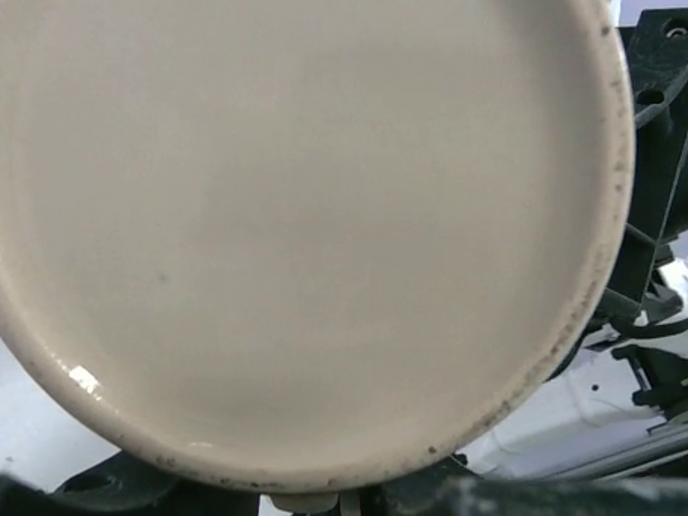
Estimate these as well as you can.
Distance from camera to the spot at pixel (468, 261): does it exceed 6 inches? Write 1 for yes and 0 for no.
0
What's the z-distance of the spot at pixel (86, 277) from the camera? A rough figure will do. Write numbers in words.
Three inches.
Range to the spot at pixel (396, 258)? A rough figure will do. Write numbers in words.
Three inches.
